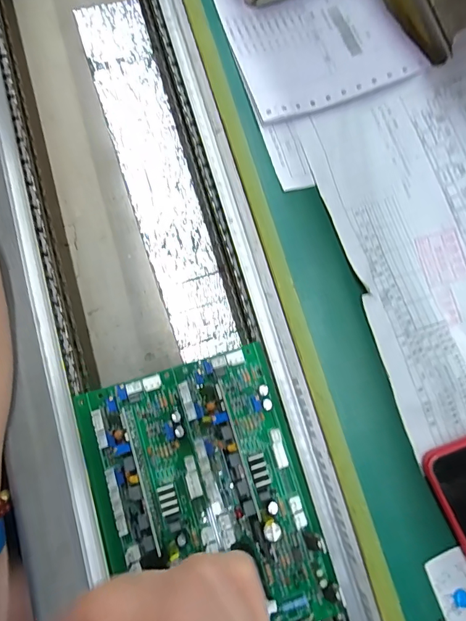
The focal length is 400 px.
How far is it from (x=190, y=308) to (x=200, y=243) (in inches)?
2.60

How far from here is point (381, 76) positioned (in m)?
0.311

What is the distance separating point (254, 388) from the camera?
28.2cm

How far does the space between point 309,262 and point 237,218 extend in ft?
0.202

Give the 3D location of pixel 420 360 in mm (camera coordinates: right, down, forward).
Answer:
(130, 34, 291)

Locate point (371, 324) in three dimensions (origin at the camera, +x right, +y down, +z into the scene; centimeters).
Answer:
(9.7, 0.9, 29.0)

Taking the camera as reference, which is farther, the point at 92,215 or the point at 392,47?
the point at 92,215

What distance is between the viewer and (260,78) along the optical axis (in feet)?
1.007

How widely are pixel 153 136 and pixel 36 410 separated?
0.961ft

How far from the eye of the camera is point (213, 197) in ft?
1.016

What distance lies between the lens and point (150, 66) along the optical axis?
1.363 feet

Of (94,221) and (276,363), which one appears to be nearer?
(276,363)

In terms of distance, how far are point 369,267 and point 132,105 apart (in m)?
0.297

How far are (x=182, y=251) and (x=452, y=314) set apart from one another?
23.5 cm

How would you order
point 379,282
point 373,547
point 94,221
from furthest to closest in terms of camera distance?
1. point 94,221
2. point 379,282
3. point 373,547

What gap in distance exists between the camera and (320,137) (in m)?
0.312

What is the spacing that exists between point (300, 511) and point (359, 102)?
0.303 metres

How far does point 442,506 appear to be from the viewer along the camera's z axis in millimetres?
272

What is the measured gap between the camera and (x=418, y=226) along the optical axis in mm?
305

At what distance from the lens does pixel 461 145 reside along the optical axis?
0.987ft

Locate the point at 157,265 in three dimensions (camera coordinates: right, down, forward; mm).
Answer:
(-75, -45, 388)

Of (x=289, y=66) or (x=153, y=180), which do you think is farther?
(x=153, y=180)

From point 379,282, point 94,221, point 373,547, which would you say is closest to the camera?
point 373,547
